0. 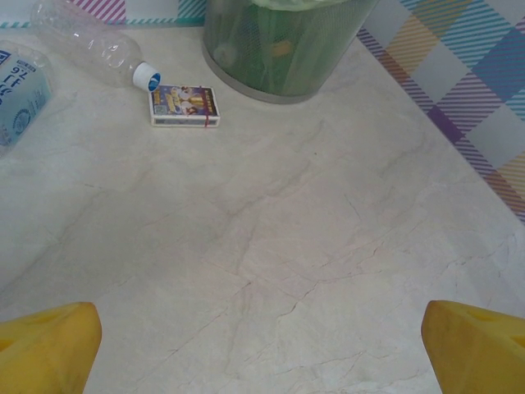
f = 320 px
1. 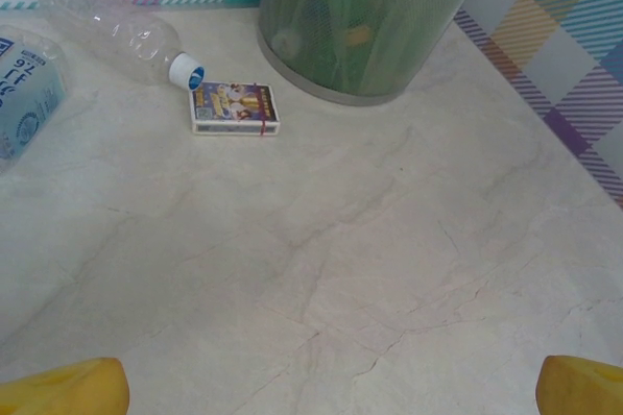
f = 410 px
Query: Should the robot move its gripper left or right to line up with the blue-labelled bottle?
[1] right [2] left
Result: 2
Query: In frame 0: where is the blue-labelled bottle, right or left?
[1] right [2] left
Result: 2
